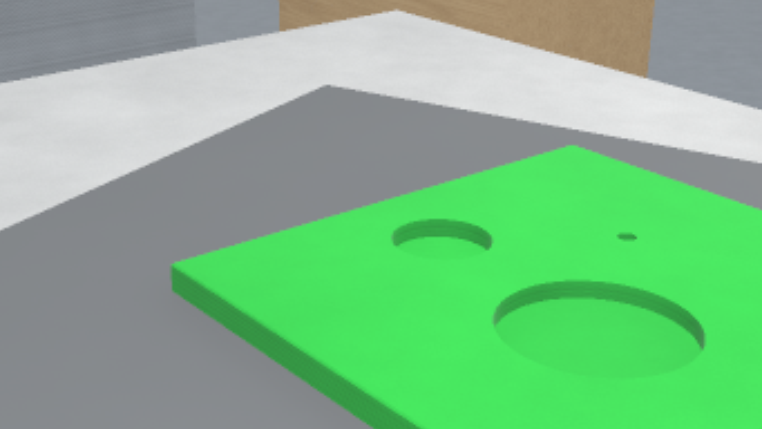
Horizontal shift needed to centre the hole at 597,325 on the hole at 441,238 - 6 cm
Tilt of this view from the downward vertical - 67 deg
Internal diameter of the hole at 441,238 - 3 cm
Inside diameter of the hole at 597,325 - 5 cm
